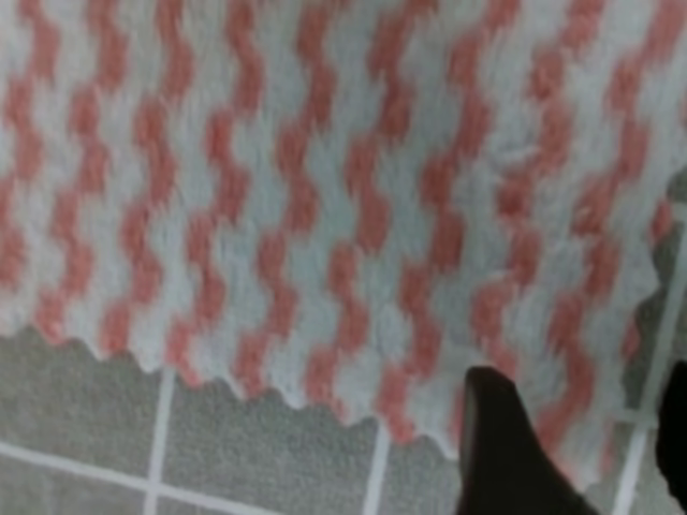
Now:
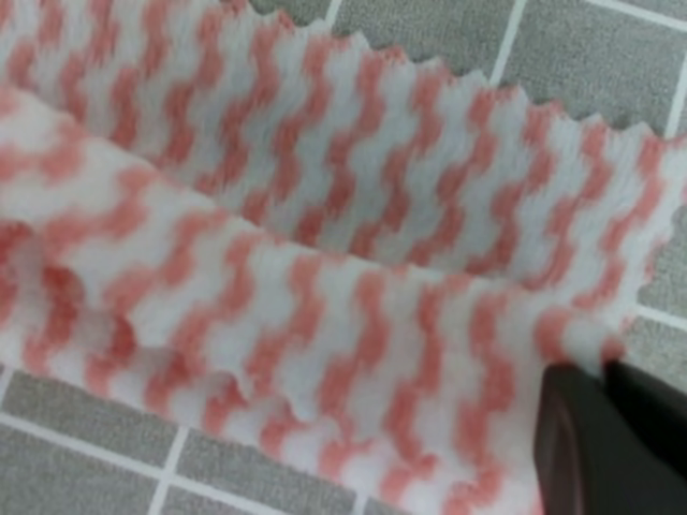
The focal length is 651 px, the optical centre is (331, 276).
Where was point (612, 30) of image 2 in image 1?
out of view
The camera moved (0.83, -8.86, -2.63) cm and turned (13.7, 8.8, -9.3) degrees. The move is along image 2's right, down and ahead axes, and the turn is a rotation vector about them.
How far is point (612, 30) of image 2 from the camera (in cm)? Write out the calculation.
Same point in image 1: out of view, so can't triangulate
Depth by eye ≈ 17.5 cm
